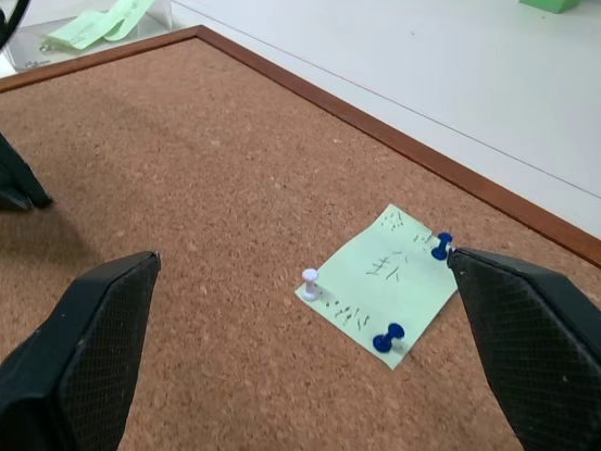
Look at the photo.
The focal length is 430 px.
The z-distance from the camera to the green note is 18.4 cm.
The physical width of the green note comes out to 4.9 cm.
